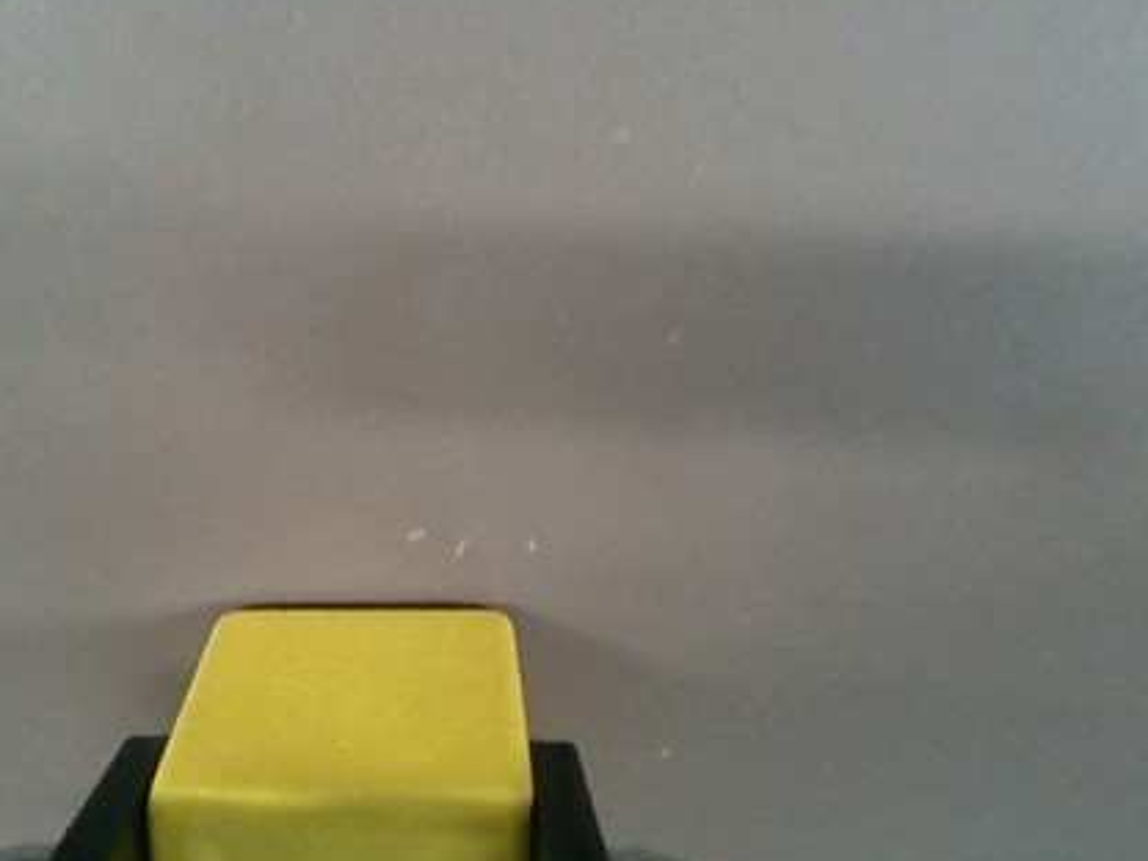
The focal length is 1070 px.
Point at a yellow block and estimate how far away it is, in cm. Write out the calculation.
Position in the image: (338, 812)
Opposite edges: (150, 838), (528, 838)
Size in the image = 528 − 150 = 378 px
True size ≈ 4.7 cm
Distance from the camera = focal length × true size / size in the image = 1070 × 4.7 / 378 = 13.3 cm
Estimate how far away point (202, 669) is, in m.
0.160
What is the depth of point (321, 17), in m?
0.154
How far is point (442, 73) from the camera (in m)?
0.156
